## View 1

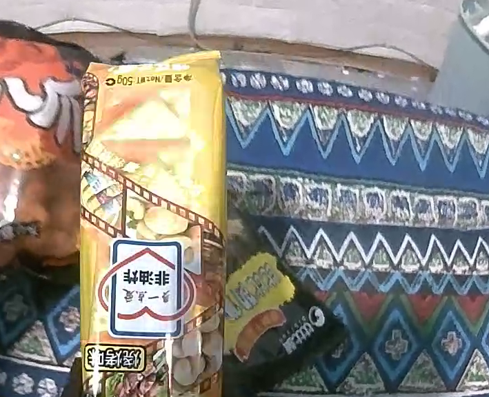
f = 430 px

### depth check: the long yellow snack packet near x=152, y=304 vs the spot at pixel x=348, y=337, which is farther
The spot at pixel x=348, y=337

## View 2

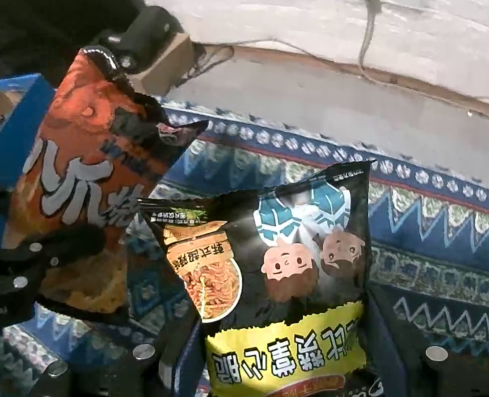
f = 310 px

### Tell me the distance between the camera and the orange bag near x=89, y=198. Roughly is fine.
About 6 inches

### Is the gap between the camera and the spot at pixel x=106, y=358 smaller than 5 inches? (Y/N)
N

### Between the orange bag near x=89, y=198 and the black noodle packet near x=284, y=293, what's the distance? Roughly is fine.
About 5 inches

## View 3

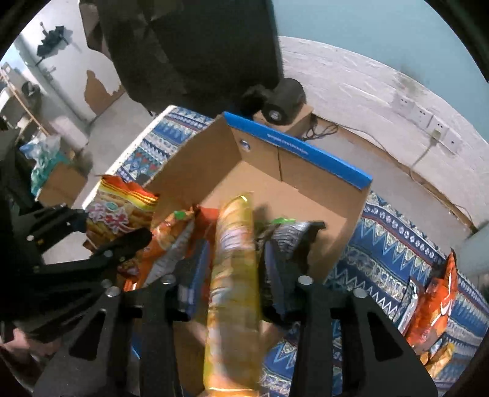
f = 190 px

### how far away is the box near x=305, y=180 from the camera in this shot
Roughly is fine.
About 10 inches

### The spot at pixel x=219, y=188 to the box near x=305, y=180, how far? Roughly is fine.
About 6 inches

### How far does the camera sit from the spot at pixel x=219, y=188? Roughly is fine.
About 13 inches

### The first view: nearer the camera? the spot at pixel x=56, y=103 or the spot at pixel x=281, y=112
The spot at pixel x=56, y=103

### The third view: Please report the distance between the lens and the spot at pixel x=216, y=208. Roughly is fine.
About 12 inches

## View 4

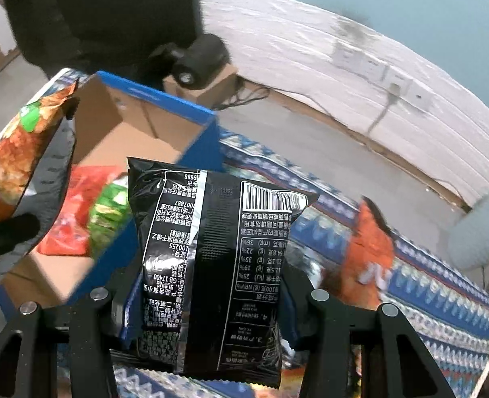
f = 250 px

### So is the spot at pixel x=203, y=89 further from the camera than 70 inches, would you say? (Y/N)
N

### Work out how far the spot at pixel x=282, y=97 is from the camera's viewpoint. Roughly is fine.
About 35 inches

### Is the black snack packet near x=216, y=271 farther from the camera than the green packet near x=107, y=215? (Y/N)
N

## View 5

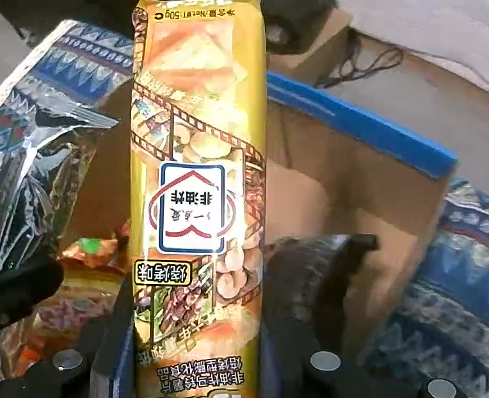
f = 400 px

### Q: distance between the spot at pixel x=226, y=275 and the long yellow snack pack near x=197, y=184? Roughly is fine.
About 1 inch

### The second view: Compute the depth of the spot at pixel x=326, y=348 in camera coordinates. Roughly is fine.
About 4 inches

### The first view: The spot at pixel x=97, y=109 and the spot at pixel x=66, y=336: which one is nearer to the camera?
The spot at pixel x=97, y=109

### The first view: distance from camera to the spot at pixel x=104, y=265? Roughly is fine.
About 4 inches

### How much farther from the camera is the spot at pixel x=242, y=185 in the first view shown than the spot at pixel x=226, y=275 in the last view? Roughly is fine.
6 inches

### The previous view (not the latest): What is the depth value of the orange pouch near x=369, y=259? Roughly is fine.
About 9 inches

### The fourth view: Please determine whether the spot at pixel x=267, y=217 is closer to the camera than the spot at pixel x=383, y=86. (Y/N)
Y

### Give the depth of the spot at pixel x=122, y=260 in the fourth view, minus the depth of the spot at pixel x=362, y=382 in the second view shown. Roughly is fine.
5 inches

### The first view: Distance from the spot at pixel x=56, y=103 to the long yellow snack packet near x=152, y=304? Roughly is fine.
About 6 inches

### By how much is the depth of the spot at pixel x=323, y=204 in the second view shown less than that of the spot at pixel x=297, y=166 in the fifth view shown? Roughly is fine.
9 inches

